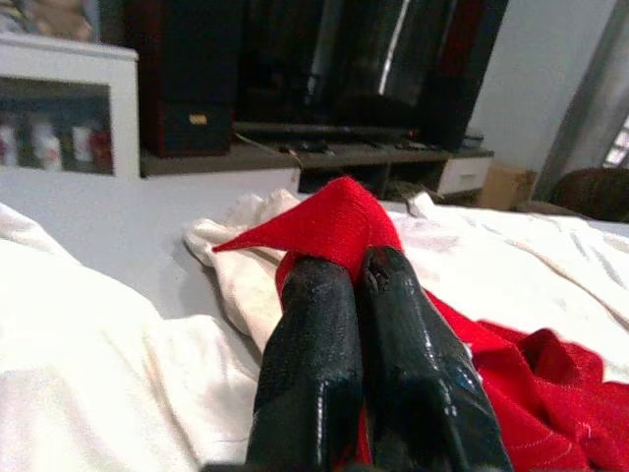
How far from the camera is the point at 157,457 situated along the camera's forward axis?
0.196 m

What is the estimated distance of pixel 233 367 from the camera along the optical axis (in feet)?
0.913

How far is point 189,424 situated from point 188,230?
0.933 feet

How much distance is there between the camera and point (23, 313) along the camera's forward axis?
23.9 cm

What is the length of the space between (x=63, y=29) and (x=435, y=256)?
43.86 inches

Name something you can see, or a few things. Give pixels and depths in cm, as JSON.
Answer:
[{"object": "red cloth", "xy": [335, 225], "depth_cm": 8.7}]

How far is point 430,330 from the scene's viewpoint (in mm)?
64

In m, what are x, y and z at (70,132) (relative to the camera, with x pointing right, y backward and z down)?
(-0.644, -1.034, -0.272)

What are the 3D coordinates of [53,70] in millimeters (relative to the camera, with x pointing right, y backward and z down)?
(-585, -880, -368)

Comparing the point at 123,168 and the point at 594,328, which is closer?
the point at 594,328

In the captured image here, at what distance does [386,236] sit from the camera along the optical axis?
90 millimetres

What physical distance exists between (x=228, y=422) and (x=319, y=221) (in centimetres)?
18.7

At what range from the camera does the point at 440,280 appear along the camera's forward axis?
411 millimetres

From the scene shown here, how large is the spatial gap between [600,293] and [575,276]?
0.033 meters

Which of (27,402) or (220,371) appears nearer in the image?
(27,402)

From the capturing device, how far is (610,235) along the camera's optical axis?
2.574ft

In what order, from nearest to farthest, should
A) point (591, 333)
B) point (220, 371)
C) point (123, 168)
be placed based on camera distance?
point (220, 371) → point (591, 333) → point (123, 168)

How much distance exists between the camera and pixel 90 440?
18.7cm
